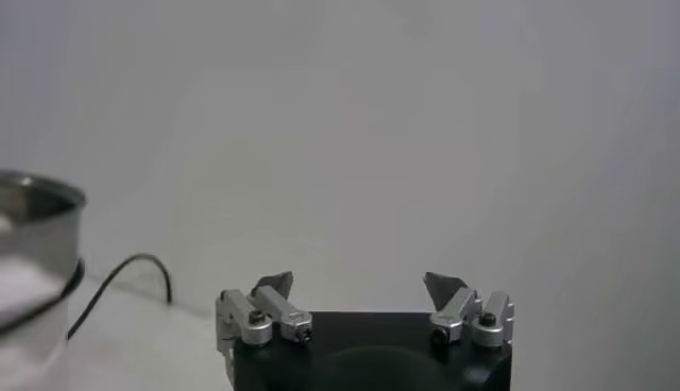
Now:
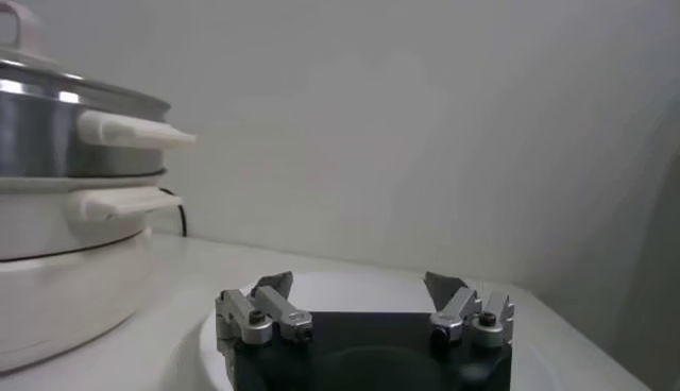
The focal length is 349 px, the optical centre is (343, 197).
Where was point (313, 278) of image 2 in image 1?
out of view
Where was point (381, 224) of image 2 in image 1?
hidden
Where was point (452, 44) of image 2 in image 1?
[508, 107]
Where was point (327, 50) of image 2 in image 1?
[338, 109]
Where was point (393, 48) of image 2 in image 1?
[424, 109]
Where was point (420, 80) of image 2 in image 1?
[458, 154]
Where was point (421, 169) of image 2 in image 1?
[452, 271]
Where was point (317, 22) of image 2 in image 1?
[327, 74]
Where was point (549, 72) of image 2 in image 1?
[663, 155]
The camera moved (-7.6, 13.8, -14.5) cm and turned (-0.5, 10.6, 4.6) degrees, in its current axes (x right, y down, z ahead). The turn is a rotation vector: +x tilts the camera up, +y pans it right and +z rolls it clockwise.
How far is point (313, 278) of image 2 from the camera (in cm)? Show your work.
Same point in image 1: out of view, so can't triangulate
Estimated depth ~ 45.4 cm
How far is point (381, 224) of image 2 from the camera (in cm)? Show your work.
Same point in image 1: hidden, so can't triangulate
Estimated depth ~ 65.0 cm
